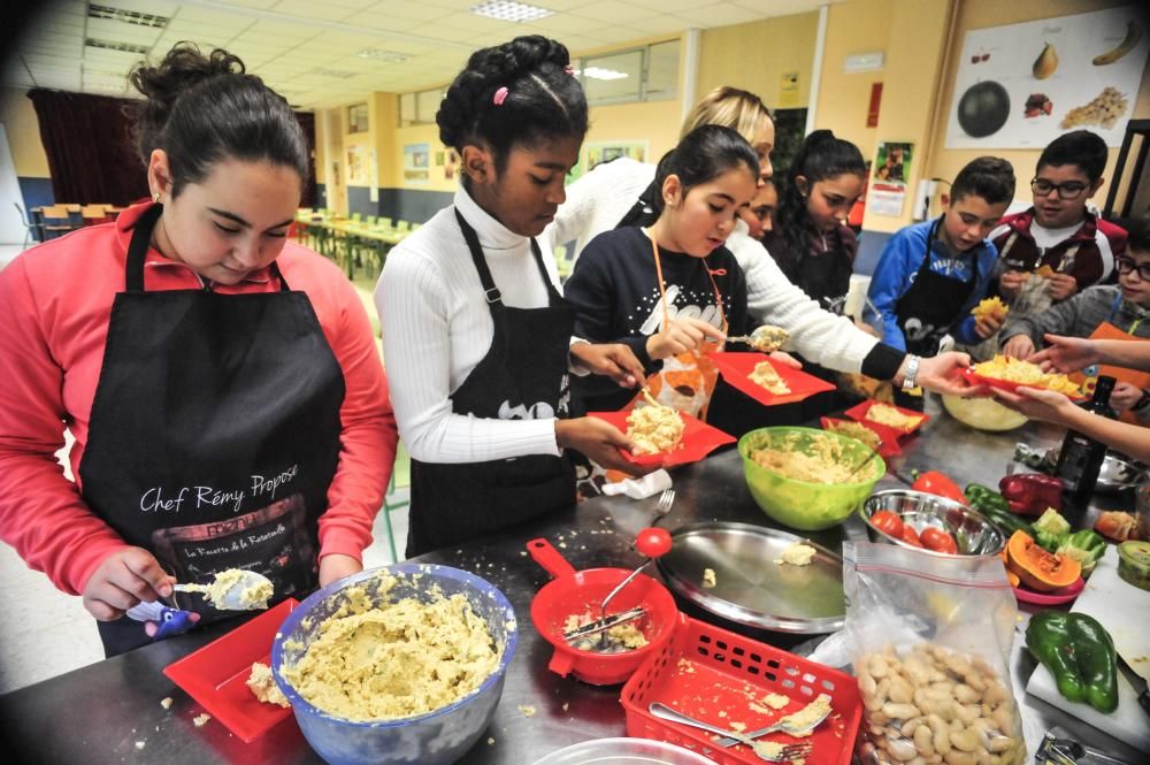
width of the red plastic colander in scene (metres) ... 0.171
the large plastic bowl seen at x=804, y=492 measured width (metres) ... 0.231
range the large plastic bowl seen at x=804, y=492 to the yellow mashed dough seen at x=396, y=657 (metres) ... 0.743
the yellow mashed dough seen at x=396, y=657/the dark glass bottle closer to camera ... yellow mashed dough
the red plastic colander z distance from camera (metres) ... 1.034
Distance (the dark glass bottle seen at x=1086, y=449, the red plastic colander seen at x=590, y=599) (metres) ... 1.121
